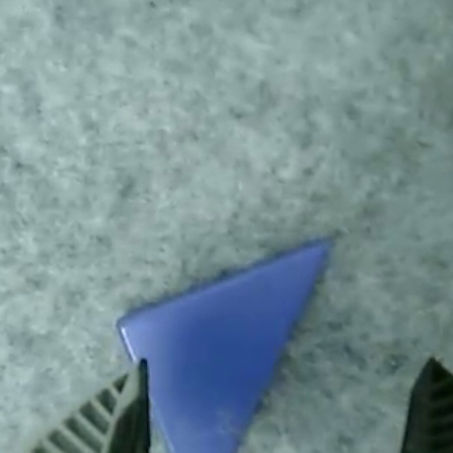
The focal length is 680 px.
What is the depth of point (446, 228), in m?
0.152
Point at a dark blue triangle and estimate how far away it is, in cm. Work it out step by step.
Pixel: (225, 330)
Opposite edges: (125, 315), (269, 383)
Span in pixels = sqrt((269 - 125)^2 + (383 - 315)^2) = 159 px
Real span ≈ 3.4 cm
Depth = focal length * real span / span in pixels = 680 * 3.4 / 159 = 14.5 cm
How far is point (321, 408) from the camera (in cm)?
15.5
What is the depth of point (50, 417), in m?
0.152
